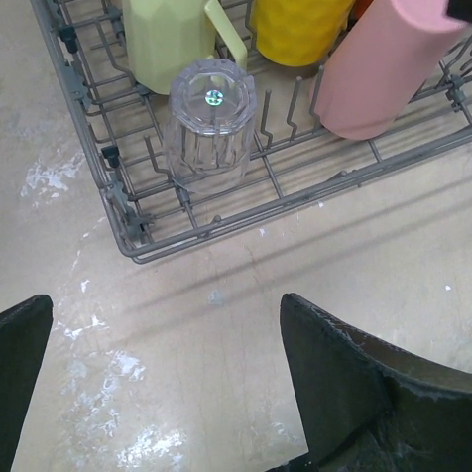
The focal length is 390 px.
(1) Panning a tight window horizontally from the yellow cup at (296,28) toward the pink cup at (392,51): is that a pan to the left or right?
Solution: Right
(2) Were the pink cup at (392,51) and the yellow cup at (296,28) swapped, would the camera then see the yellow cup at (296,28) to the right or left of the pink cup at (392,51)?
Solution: Right
